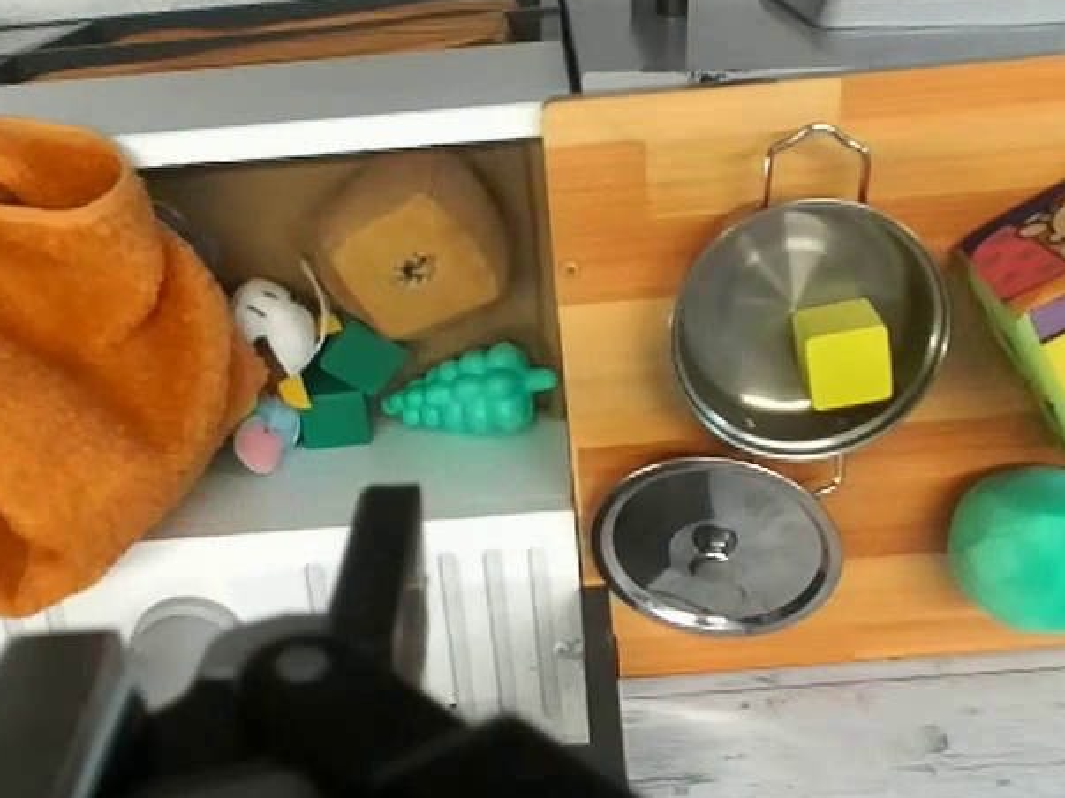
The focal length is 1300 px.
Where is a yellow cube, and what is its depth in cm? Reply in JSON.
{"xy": [845, 353], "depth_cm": 46.8}
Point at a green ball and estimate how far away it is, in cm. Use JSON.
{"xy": [1041, 546], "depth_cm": 46.7}
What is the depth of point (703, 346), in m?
0.492
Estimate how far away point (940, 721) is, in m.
0.518
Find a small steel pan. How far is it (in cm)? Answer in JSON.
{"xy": [747, 290], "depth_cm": 48.3}
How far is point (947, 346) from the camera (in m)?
0.470
